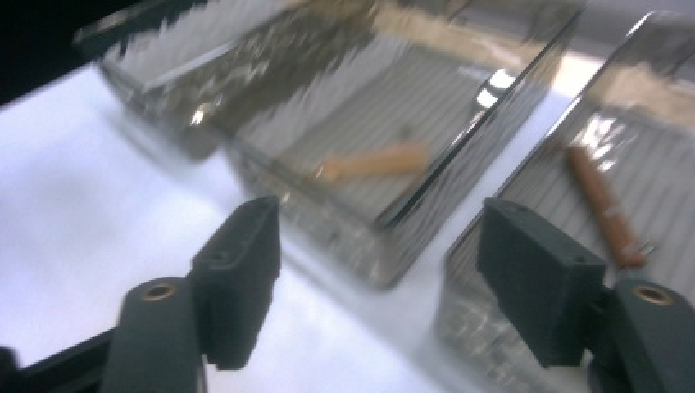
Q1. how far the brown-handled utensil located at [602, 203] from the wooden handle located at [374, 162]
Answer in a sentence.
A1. The wooden handle located at [374, 162] lies at a distance from the brown-handled utensil located at [602, 203] of about 15.6 cm.

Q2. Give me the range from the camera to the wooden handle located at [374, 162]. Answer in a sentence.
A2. The scene depth at the wooden handle located at [374, 162] is 27.8 cm.

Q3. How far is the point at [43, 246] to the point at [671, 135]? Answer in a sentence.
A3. The estimated distance from the point at [671, 135] to the point at [43, 246] is 50.3 cm.

